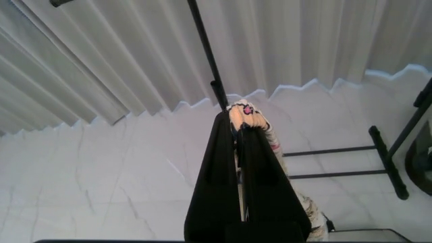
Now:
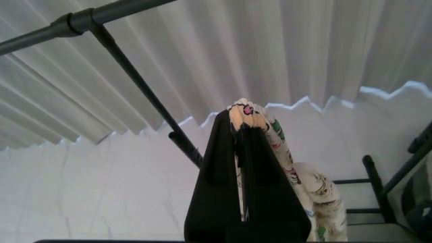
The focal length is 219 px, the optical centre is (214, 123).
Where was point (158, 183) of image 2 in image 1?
[176, 158]
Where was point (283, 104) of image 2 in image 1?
[294, 85]
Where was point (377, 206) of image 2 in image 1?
[383, 168]
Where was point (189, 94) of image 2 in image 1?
[207, 73]
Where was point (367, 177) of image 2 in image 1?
[373, 144]
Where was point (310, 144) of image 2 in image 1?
[320, 119]
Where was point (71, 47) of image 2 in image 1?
[104, 22]
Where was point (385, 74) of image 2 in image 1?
[388, 56]
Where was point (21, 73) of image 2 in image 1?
[51, 50]
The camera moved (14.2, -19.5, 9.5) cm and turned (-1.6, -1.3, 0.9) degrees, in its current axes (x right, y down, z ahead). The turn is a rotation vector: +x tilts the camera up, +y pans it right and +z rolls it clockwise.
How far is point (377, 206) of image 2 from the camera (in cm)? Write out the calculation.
Match in image 1: (383, 168)
Lens distortion: small
Corrected for the turn = (383, 168) rotated by (1.6, 1.3, -0.9) degrees = (391, 160)
Shift in y = 160 − 206 = -46 px
Pixels from centre = 160 − 123 = 37 px
Depth = (focal length × move down − pixels from centre × move ahead) ÷ shift = (219 × (-19.5) − 37 × 9.5) ÷ (-46) = (-4270.5 − 351.5) ÷ (-46) = -4622 ÷ (-46) = 100.5 cm
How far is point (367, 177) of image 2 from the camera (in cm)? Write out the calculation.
Match in image 1: (373, 144)
Lens distortion: small
Corrected for the turn = (373, 144) rotated by (1.6, 1.3, -0.9) degrees = (381, 136)
Shift in y = 136 − 177 = -41 px
Pixels from centre = 136 − 123 = 13 px
Depth = (focal length × move down − pixels from centre × move ahead) ÷ shift = (219 × (-19.5) − 13 × 9.5) ÷ (-41) = (-4270.5 − 123.5) ÷ (-41) = -4394 ÷ (-41) = 107.2 cm
